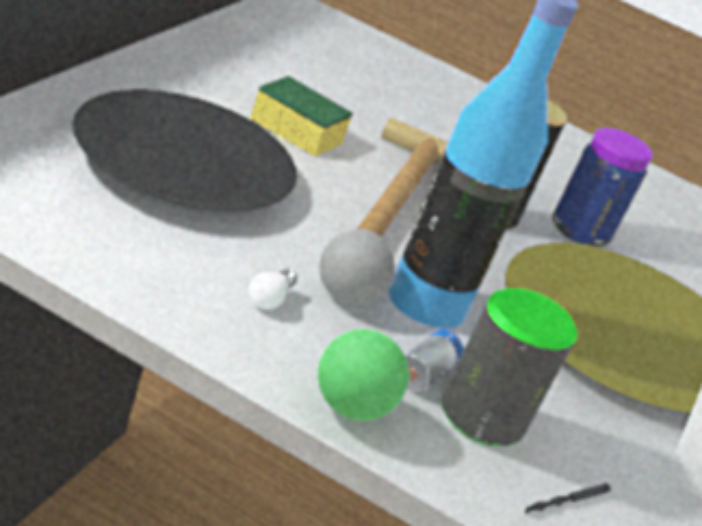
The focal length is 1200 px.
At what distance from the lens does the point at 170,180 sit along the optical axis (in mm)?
1138

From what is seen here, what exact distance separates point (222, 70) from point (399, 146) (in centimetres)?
22.3

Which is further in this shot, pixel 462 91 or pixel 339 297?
pixel 462 91

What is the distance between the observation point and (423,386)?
3.208ft

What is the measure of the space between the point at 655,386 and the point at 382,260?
0.926 feet

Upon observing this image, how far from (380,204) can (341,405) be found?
1.079 ft

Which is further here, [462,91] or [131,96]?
[462,91]

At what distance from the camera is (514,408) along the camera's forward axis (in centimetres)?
93.6

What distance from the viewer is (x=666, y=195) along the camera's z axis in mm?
1486

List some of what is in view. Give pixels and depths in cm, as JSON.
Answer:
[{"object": "can", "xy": [508, 366], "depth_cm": 91.7}, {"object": "jar", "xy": [601, 187], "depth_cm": 126.5}, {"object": "bulb", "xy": [271, 288], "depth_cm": 100.0}, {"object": "sponge", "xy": [302, 115], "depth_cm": 126.8}]

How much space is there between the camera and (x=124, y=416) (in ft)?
6.910

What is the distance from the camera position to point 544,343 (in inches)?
35.64

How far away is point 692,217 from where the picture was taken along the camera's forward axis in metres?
1.456

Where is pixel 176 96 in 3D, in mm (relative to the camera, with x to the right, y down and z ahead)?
(-180, -172, 1244)

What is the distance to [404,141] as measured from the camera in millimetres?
1350

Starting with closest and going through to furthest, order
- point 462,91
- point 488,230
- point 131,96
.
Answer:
1. point 488,230
2. point 131,96
3. point 462,91

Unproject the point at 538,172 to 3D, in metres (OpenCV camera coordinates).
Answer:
(0.190, -0.092, 1.241)

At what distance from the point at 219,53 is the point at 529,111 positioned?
54.6 centimetres
